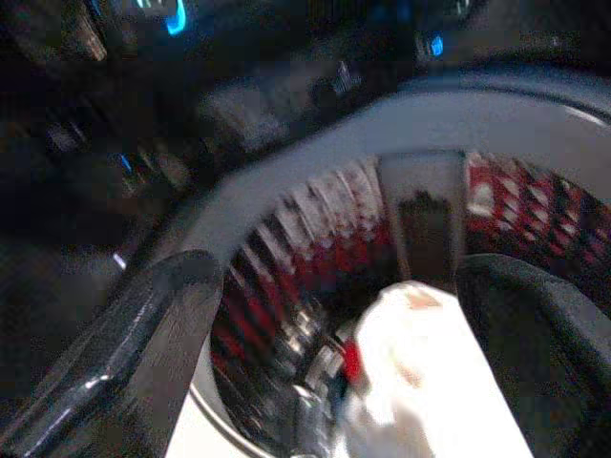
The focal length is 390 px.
> From where the camera sits, does pixel (565, 242) lie nearer than pixel (460, 212)?
yes
> Pixel (359, 207) or pixel (476, 144), farther from camera?
pixel (359, 207)
> For this image, determine the depth of pixel (516, 226).
0.509 metres
> Give the depth of pixel (506, 136) relative to the camera.
0.440 metres
> is pixel (449, 63) closer than 0.89 metres to the camera
yes
